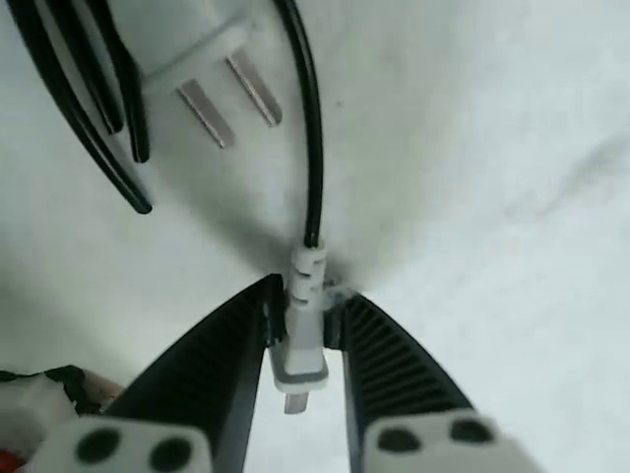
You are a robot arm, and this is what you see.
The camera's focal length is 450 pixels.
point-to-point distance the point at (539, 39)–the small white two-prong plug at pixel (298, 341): 9 centimetres
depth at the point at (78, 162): 11 centimetres
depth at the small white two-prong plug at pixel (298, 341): 12 centimetres
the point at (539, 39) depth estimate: 8 centimetres
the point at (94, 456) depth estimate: 7 centimetres
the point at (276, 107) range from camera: 9 centimetres
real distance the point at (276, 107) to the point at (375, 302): 6 centimetres
